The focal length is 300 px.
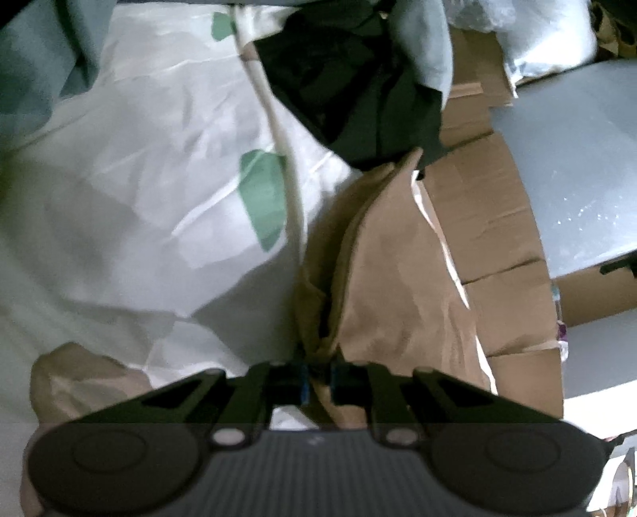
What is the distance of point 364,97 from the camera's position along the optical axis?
0.819ft

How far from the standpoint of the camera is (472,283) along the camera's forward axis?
61.3 centimetres

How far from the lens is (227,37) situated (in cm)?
17.1

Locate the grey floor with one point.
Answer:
[577,167]

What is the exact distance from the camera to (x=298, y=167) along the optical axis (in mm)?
197

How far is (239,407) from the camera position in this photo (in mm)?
73

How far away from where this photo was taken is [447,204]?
61.2 centimetres

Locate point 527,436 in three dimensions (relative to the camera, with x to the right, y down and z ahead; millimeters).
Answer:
(49, 37, 50)

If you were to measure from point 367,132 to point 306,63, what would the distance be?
0.09 metres

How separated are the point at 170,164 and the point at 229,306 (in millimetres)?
79

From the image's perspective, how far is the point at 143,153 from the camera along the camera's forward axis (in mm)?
115

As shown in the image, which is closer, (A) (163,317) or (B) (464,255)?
(A) (163,317)

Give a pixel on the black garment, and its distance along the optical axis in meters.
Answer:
(350, 87), 0.237 meters

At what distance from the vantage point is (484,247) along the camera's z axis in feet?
2.03

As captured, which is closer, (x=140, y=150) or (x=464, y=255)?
(x=140, y=150)

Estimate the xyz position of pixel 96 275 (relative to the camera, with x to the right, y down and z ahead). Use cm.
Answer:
(-8.9, -0.2, 9.1)

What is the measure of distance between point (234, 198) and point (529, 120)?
0.66 m

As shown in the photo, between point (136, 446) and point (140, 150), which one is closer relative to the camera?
point (136, 446)

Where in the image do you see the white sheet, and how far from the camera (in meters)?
[159, 191], 0.119 meters

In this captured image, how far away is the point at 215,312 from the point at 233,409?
0.07 meters
